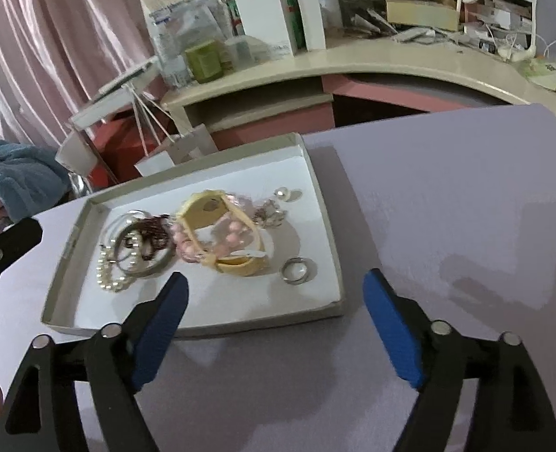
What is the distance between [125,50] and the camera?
668mm

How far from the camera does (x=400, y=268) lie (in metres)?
0.184

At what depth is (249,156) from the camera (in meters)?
0.287

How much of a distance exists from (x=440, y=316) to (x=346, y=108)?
2.003 feet

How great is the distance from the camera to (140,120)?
535 mm

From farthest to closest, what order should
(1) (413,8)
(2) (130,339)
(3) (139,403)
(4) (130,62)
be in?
1. (4) (130,62)
2. (1) (413,8)
3. (3) (139,403)
4. (2) (130,339)

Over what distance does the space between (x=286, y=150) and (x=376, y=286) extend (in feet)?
0.689

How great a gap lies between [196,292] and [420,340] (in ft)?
0.587

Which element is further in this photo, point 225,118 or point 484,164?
point 225,118

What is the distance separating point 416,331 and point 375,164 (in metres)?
0.211

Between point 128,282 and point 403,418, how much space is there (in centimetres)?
25.0

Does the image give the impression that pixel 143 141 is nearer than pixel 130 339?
No

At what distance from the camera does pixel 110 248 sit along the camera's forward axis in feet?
0.871

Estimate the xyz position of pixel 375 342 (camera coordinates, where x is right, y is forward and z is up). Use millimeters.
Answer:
(63, 157, -76)

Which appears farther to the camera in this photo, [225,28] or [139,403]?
[225,28]

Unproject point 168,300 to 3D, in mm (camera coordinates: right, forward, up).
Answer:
(-41, 95, -29)

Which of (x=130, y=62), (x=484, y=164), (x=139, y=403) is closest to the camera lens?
(x=139, y=403)

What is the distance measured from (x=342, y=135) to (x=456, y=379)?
286 mm

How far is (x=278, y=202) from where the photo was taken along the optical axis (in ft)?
0.826

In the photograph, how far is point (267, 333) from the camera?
0.586 feet

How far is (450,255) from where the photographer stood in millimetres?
177

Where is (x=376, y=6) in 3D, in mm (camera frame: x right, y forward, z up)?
(302, 583, 651)

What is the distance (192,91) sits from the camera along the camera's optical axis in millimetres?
551
